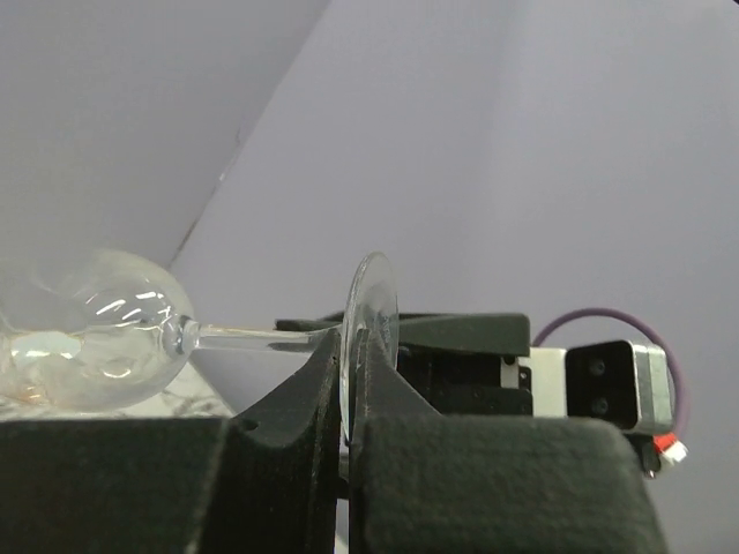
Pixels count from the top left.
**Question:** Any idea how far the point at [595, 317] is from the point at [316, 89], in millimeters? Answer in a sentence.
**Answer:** The estimated distance from the point at [316, 89] to the point at [595, 317] is 545 mm.

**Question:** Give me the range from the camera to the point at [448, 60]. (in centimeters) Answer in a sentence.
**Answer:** The z-distance from the camera to the point at [448, 60] is 63.4 cm.

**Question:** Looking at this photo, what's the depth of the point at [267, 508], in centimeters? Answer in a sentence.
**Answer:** The z-distance from the camera to the point at [267, 508] is 4.5 cm.

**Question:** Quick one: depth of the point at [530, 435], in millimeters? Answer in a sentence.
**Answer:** Looking through the camera, the point at [530, 435] is about 33 mm away.

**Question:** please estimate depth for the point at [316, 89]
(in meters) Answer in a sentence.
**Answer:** From the viewpoint of this photo, the point at [316, 89] is 0.728 m away.

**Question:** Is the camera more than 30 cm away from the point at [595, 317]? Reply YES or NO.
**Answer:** YES

